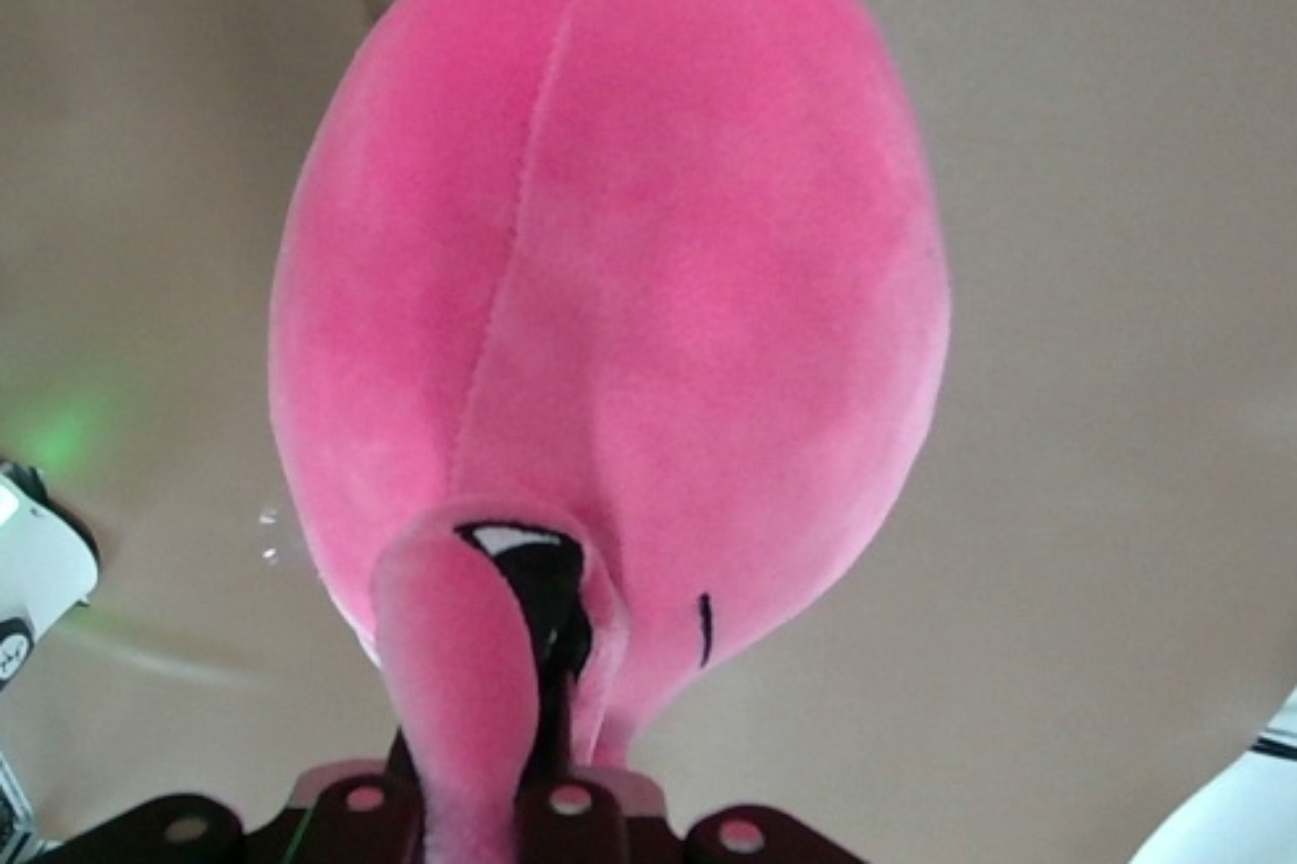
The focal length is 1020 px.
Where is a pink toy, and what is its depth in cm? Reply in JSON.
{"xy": [610, 282], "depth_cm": 15.3}
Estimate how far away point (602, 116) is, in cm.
15.8
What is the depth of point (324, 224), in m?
0.164
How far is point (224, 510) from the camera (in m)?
0.813
